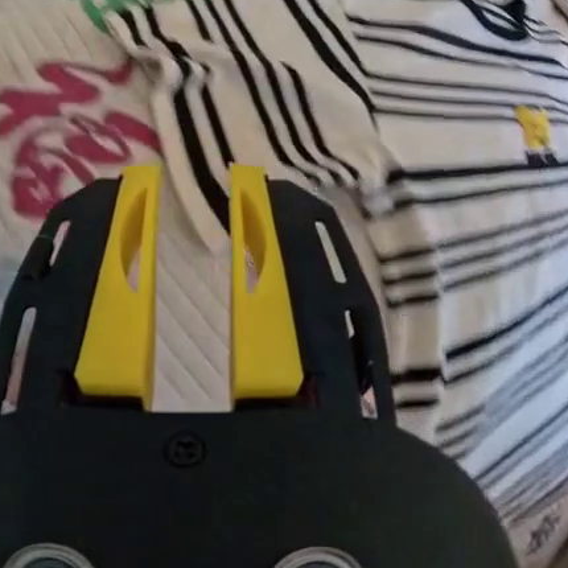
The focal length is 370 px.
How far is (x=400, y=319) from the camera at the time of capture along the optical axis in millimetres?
274

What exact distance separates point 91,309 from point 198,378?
16.1 centimetres

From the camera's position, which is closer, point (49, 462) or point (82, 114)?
point (49, 462)

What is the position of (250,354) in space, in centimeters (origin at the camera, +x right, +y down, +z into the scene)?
(-0.6, 1.4, 7.5)

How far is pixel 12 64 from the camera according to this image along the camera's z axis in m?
0.169

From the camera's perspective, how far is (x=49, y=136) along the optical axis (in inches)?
7.23

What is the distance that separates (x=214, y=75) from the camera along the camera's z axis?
22.6 centimetres

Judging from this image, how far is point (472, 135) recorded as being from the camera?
31.3cm

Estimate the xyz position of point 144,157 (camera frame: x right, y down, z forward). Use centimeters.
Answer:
(-8.6, -7.6, 20.9)

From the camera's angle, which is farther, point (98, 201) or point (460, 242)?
point (460, 242)

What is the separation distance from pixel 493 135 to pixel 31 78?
0.409 meters

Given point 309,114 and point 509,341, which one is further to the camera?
point 509,341

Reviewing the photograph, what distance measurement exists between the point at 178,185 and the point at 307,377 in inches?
6.94

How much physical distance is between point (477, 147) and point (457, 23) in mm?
149

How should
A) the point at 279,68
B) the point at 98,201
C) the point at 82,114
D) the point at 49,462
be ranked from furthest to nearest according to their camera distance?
the point at 279,68, the point at 82,114, the point at 98,201, the point at 49,462

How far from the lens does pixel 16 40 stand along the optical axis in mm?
169

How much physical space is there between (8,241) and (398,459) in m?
0.218

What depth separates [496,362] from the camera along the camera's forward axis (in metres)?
0.314

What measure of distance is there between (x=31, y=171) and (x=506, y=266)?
15.16 inches

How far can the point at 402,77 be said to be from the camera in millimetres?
286

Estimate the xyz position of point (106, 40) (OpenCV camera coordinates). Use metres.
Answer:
(-0.121, -0.164, 0.195)

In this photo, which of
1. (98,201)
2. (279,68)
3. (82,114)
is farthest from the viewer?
(279,68)

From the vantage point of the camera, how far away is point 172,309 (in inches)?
8.57
